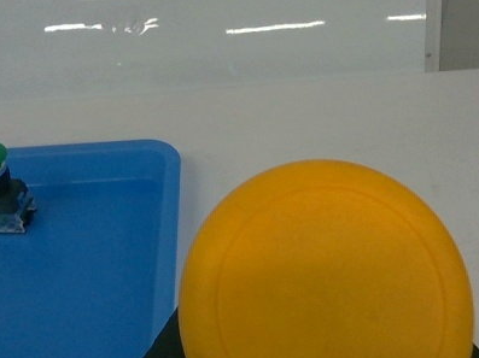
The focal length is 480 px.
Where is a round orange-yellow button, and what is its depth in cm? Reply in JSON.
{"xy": [326, 295], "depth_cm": 6.4}
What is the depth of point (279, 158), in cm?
48.4
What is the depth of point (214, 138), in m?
0.510
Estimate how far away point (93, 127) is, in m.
0.533
